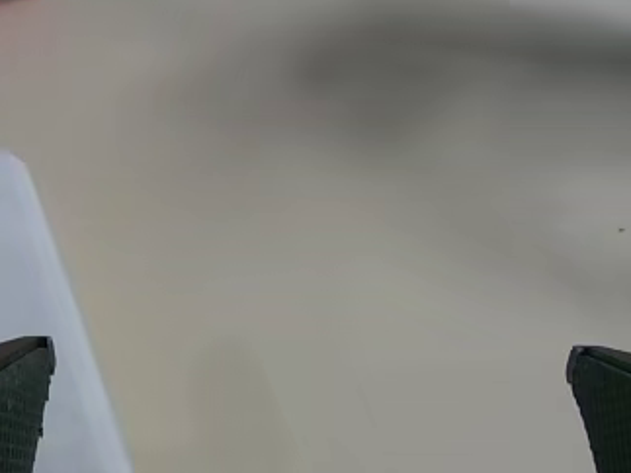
<question>How do point [387, 153] and point [297, 464] compare, which is closer to the camera?</question>
<answer>point [297, 464]</answer>
